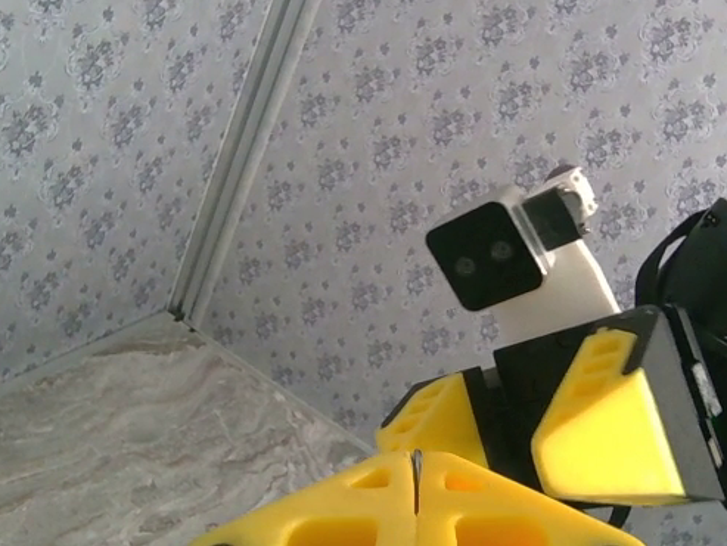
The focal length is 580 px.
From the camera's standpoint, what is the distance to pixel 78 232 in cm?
65.7

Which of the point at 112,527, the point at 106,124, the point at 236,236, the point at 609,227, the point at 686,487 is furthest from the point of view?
the point at 236,236

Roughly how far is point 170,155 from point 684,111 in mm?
598

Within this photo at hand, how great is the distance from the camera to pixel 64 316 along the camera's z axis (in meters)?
0.716

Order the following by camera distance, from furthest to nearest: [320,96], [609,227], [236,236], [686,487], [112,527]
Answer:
1. [236,236]
2. [320,96]
3. [609,227]
4. [112,527]
5. [686,487]

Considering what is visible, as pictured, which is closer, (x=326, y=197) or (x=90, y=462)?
(x=90, y=462)

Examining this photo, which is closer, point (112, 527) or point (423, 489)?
point (423, 489)

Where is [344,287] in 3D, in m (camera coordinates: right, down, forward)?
(-0.026, 0.020, 0.830)

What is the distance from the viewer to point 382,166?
759 mm

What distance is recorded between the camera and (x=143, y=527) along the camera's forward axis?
1.897 feet

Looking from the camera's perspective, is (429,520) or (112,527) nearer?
(429,520)

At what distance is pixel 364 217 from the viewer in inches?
31.08

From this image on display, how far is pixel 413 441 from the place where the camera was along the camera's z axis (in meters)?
0.195

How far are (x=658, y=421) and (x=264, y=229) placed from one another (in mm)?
746

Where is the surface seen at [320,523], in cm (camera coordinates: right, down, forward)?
(-0.5, 3.1, 7.2)

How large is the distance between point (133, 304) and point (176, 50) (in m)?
0.368

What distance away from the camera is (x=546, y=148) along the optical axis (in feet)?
2.204

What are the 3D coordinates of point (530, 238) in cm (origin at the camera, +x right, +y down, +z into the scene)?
(6.6, -1.4, 22.6)

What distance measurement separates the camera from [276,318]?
88.9 cm

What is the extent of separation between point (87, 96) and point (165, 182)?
7.38 inches

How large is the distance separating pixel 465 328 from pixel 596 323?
56.6 centimetres

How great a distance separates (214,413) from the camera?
743 millimetres

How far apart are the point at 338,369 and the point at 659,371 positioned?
0.724 m
